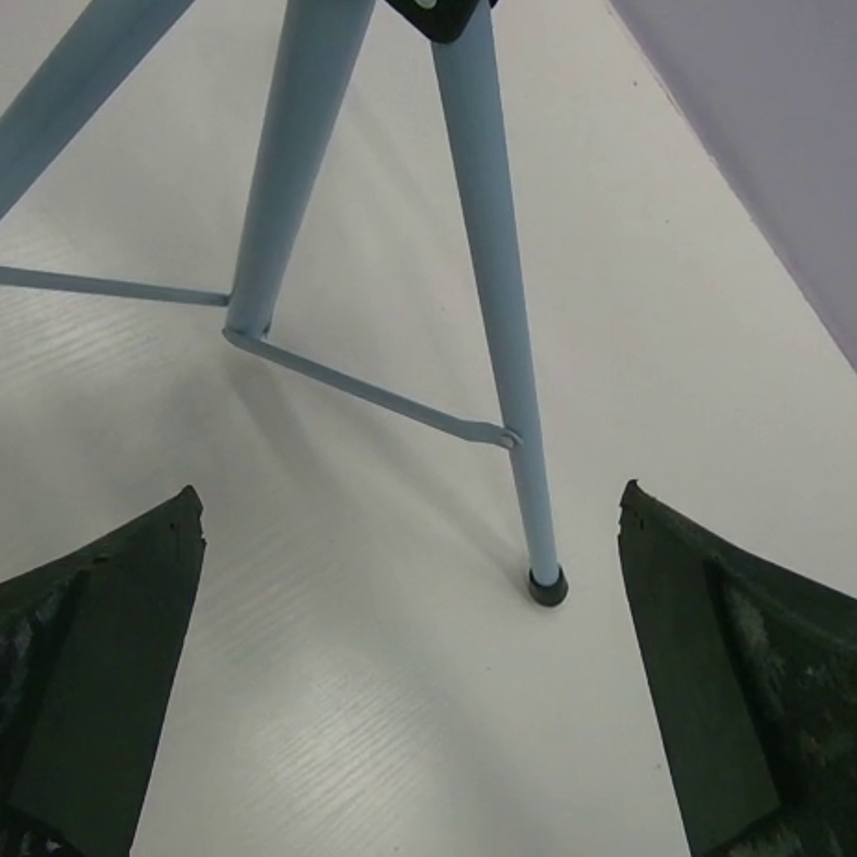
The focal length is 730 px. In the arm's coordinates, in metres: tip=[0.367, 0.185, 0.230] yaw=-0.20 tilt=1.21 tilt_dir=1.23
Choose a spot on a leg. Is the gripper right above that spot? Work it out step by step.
Leg: at (139, 4)
Spot straight below the gripper: (266, 592)
Offset right in the picture ≈ -0.061 m
Offset up in the picture ≈ 0.086 m
Picture right, in the arm's axes = (cos(yaw), sin(yaw)) = (cos(-0.20), sin(-0.20)) = (0.980, -0.199)
Picture up, in the arm's axes = (-sin(yaw), cos(yaw)) = (0.199, 0.980)
Move = offset right × picture right + offset up × picture up = -0.061 × (0.980, -0.199) + 0.086 × (0.199, 0.980) = (-0.043, 0.096) m
Goal = tip + move = (0.367, 0.185) + (-0.043, 0.096) = (0.324, 0.281) m
Length of the move = √((-0.043)² + 0.096²) = 0.105 m
Lined up (within 0.02 m)? 0.105 ≥ 0.02, so no
